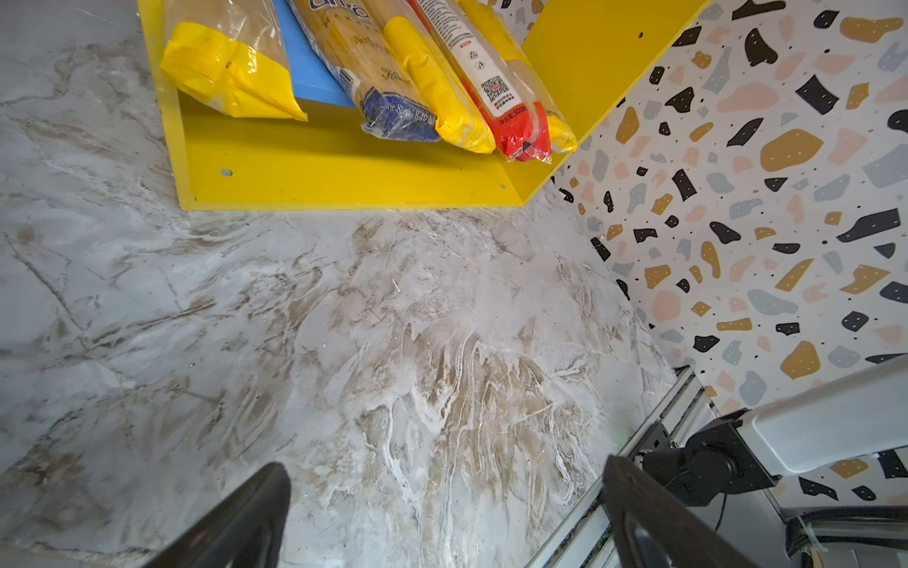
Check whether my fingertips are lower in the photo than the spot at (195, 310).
Yes.
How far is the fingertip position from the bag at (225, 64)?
~9.5 in.
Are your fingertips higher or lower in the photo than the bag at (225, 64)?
Lower.
